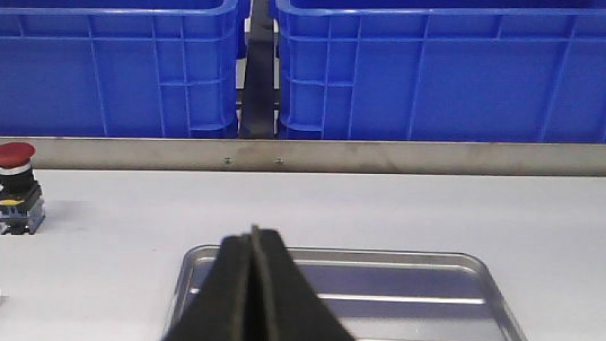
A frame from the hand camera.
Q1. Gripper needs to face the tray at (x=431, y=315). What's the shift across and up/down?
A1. right: 129mm and down: 193mm

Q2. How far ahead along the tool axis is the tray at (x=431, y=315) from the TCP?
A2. 223mm

